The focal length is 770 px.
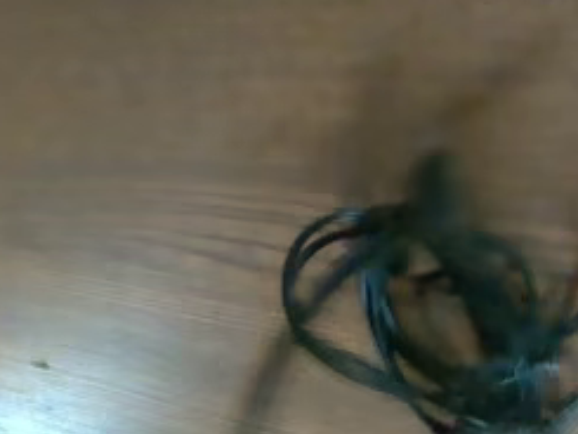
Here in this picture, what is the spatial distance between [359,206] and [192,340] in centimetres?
10.1

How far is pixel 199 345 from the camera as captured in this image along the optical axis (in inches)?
13.79

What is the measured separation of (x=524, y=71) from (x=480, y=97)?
1.7cm

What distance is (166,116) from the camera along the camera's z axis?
1.152 ft

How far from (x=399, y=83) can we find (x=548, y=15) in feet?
0.181

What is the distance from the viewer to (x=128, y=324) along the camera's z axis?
365mm

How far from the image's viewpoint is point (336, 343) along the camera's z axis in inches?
12.75

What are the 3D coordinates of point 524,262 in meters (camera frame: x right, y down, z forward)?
(0.084, 0.017, 0.294)

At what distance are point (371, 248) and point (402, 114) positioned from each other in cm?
5.4

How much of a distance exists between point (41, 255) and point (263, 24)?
6.42 inches

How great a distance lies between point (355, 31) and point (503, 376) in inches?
5.69

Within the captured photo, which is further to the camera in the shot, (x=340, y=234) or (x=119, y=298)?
(x=119, y=298)

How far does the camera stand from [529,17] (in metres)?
0.290

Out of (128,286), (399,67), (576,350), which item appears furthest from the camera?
(128,286)

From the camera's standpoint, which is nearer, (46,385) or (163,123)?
(163,123)

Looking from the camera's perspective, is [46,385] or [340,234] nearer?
[340,234]

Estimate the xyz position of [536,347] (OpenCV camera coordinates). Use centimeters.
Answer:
(8.9, 4.9, 29.3)

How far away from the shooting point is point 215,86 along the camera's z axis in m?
0.341

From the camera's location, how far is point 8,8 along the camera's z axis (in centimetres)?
38.4

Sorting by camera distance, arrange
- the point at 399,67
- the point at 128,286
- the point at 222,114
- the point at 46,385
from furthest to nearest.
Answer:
the point at 46,385
the point at 128,286
the point at 222,114
the point at 399,67

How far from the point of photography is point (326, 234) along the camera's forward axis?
32.3 cm

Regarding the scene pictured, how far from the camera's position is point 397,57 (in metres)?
0.309

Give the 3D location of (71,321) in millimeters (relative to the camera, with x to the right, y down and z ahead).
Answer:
(-111, 54, 379)
